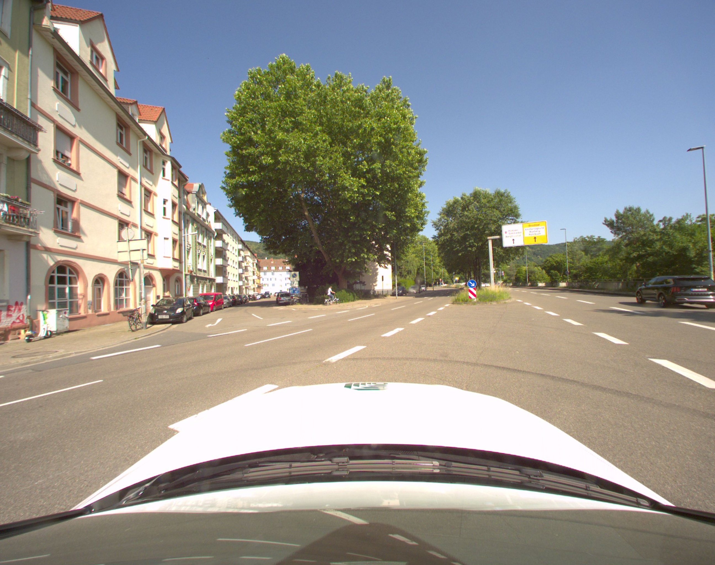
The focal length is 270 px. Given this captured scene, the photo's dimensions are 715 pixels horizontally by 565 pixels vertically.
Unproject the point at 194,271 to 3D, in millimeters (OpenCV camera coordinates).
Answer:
(-19850, -1157, 31629)

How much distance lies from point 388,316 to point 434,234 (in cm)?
2527

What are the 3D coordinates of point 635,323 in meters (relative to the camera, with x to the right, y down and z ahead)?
(9.43, 1.44, 9.23)

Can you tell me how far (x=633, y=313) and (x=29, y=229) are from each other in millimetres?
25953

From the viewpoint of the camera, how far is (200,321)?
16.4 m

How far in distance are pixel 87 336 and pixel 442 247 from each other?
3269 cm

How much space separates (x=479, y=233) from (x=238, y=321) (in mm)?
25723

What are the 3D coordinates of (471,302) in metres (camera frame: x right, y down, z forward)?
(7.62, 1.49, 18.75)

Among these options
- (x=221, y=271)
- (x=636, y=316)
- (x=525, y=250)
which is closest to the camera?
(x=636, y=316)

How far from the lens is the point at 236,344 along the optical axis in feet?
25.9

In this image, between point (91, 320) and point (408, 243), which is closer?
point (91, 320)

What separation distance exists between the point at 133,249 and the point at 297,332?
995 centimetres

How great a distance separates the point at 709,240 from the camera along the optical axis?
59.2ft

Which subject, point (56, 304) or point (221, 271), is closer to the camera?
point (56, 304)

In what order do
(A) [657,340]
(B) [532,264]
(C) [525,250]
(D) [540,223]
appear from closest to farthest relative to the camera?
(A) [657,340] → (D) [540,223] → (C) [525,250] → (B) [532,264]

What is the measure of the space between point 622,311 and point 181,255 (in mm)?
34781

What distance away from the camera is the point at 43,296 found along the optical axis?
11.9 meters

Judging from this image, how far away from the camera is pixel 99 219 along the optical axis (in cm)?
1572

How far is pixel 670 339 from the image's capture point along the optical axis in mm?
6650

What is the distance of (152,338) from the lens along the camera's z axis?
10440 millimetres

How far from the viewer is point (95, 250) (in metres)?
15.3

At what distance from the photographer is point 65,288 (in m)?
13.4

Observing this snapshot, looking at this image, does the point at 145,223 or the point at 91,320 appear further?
the point at 145,223
